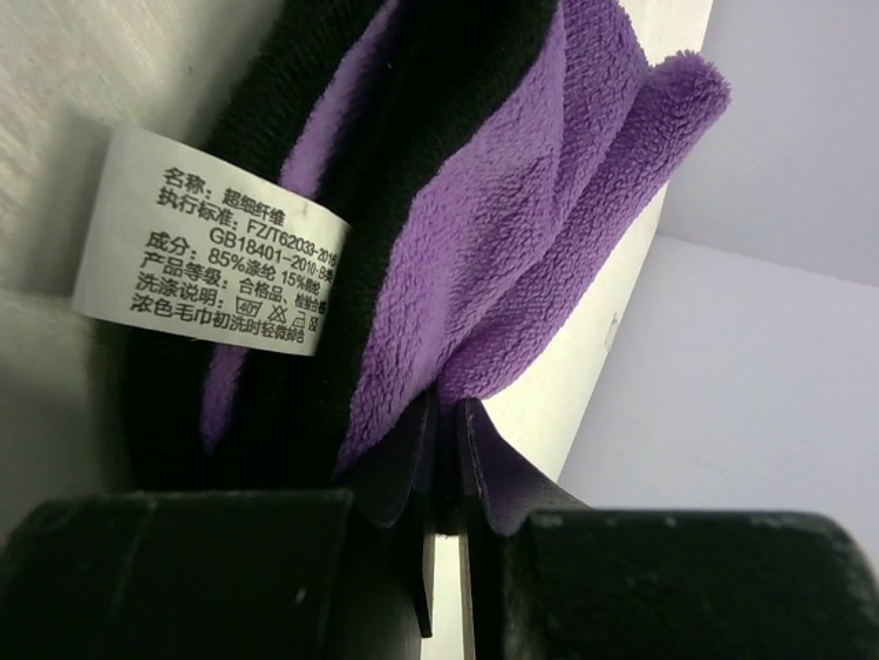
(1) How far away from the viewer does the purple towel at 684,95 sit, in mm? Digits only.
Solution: 127
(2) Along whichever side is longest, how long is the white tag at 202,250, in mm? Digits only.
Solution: 33
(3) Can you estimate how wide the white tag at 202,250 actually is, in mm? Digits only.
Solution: 21
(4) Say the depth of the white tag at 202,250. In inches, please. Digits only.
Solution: 2.5
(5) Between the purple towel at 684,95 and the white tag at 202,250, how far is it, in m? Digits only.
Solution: 0.116
